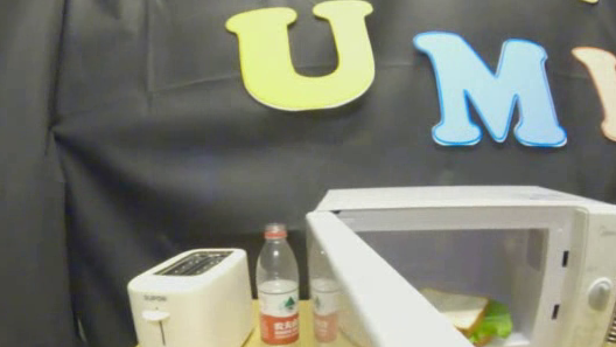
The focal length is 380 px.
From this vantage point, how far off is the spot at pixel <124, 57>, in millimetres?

It's 860 millimetres away.

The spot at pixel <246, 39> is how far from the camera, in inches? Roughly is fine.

About 33 inches.

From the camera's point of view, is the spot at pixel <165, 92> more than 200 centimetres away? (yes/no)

no

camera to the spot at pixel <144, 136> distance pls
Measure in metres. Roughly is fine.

I'd say 0.83 metres.

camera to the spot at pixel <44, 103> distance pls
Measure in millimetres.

The depth is 799 millimetres.

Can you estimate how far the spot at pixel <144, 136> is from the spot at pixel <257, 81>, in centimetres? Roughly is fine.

About 30 centimetres apart.

